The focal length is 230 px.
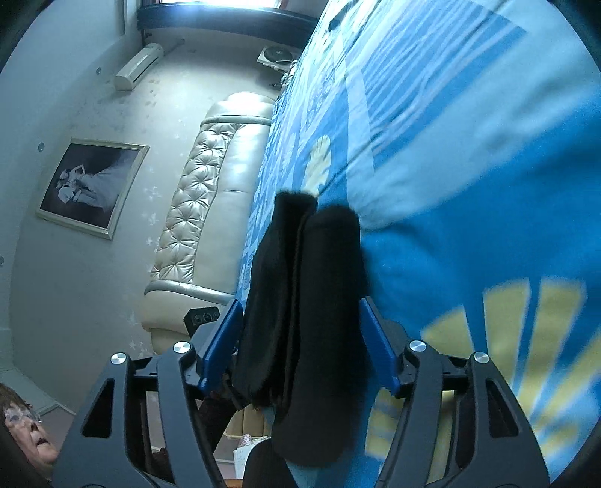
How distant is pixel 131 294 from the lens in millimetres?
1325

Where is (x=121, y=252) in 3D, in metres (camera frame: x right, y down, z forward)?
(-1.386, 0.049, 1.363)

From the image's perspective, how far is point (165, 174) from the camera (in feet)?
5.166

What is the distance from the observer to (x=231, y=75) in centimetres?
195.6

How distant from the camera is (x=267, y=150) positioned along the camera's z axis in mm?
1356

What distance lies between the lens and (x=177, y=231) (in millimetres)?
1300

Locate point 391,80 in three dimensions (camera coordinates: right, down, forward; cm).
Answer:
(7.3, -13.7, 14.6)

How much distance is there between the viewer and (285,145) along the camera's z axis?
67.6 centimetres

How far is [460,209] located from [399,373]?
72mm

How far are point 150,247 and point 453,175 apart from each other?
1.808 m

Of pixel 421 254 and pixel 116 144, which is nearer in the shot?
pixel 421 254

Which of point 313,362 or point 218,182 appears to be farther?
point 218,182

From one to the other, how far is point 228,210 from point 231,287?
1.514ft

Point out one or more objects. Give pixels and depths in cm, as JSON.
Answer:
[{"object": "padded headboard", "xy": [210, 210], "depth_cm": 133.6}]

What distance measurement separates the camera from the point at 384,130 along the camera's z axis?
15.4 centimetres

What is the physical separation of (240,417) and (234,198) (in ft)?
4.375

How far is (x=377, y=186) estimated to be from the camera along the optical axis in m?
0.155

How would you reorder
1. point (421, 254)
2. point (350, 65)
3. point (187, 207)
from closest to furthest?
point (421, 254)
point (350, 65)
point (187, 207)
